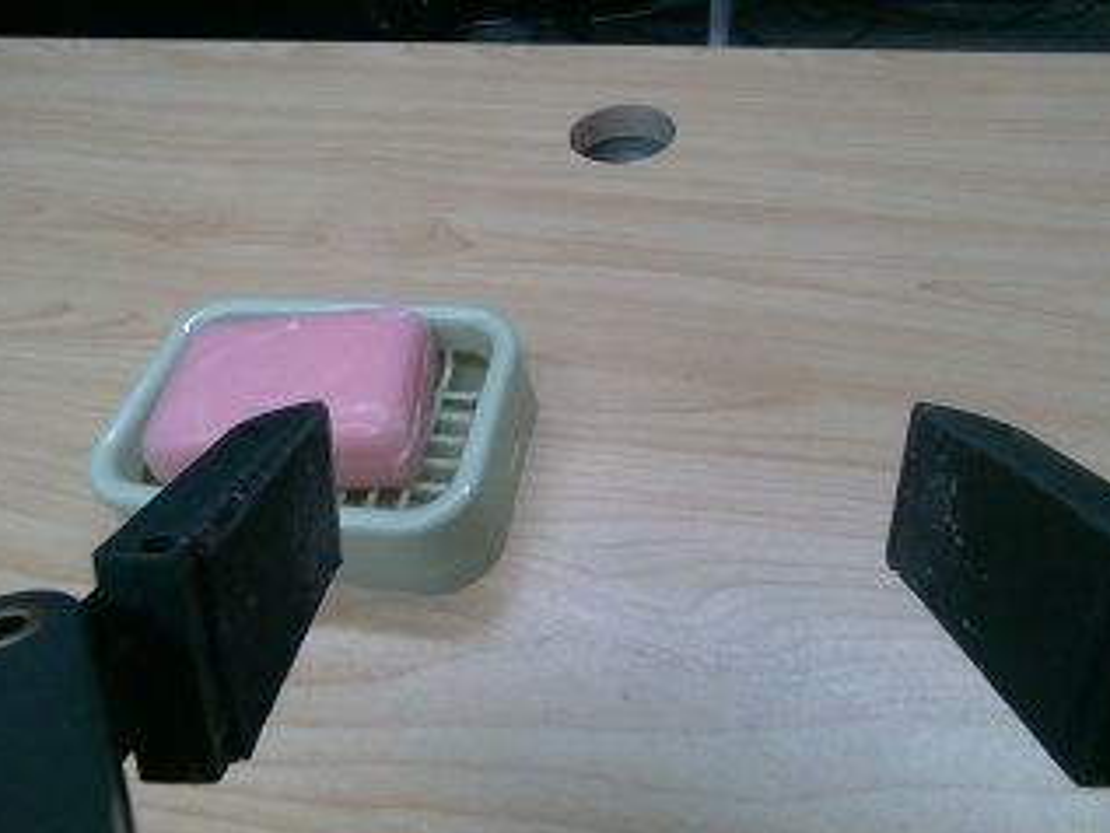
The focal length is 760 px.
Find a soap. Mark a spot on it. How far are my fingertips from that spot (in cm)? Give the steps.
Where the fingertips would meet: pixel (612, 463), depth ≈ 11.2 cm
Soap: pixel (348, 358), depth ≈ 21.8 cm
Forward = object depth − fingertip depth = 21.8 − 11.2 = 10.6 cm
Right of the fingertips ≈ -6.7 cm
Down from the fingertips ≈ -2.4 cm
Distance = √(forward² + right² + down²) = √(10.6² + (-6.7)² + (-2.4)²) = 12.8 cm
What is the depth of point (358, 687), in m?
0.203
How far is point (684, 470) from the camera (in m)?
0.235
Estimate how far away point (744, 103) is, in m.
0.362
